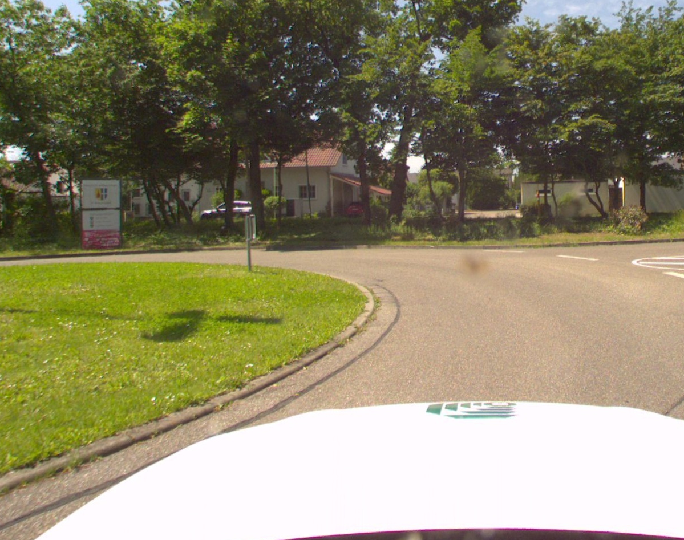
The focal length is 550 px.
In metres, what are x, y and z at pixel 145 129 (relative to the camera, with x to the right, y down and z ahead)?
(-8.09, -6.09, 25.63)

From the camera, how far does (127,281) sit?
9632mm

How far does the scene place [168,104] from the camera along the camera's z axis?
25946mm

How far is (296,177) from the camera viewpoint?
44.8 m

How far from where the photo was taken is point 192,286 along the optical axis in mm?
9375

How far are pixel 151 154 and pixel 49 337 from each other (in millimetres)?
21746

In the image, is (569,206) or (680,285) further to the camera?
(569,206)

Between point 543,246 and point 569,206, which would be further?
point 569,206

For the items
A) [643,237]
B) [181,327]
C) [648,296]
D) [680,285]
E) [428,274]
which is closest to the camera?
[181,327]

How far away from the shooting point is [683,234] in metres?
16.5

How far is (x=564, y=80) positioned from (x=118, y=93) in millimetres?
19600

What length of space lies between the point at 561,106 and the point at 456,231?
23.6 feet

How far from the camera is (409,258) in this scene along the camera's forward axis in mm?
14194

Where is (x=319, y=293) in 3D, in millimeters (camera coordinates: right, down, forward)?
(-247, 316, 8484)

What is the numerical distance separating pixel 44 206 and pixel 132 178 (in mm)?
6041

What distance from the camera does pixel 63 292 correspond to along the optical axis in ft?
29.0

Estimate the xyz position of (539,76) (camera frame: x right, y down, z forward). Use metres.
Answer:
(7.34, -7.06, 18.88)

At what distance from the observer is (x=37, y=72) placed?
27191 mm

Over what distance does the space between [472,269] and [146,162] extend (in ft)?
65.1

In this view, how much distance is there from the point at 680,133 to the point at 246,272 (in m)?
19.4

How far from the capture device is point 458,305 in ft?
25.0

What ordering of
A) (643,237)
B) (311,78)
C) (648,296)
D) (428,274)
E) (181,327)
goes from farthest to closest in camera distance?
(311,78), (643,237), (428,274), (648,296), (181,327)

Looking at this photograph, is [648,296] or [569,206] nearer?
[648,296]
